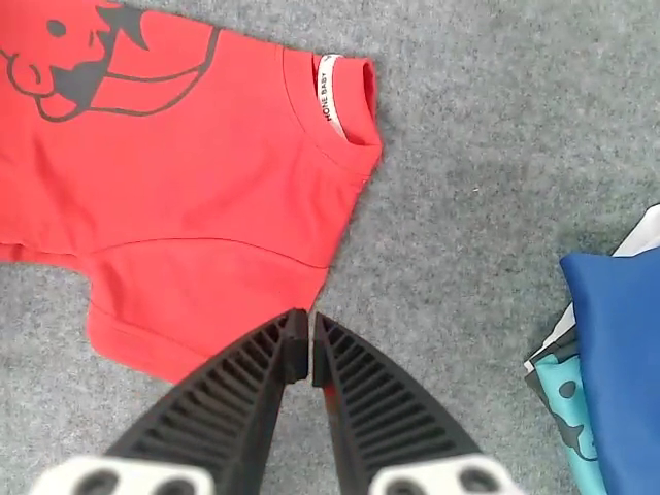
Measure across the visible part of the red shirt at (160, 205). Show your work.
True size ≈ 19.2 cm
Edge pixels: (124, 362), (202, 24)
Size in pixels = √((202 − 124)² + (362 − 24)²) = 347 px
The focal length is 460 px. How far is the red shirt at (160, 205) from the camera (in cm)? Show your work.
Distance = focal length × true size ÷ size in pixels = 460 × 19.2 ÷ 347 = 25.5 cm
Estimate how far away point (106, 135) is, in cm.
25.9
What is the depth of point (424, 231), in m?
0.282
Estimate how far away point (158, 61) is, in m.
0.259
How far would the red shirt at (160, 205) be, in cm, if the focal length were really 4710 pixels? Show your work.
Distance = focal length × true size ÷ size in pixels = 4710 × 19.2 ÷ 347 = 260.6 cm
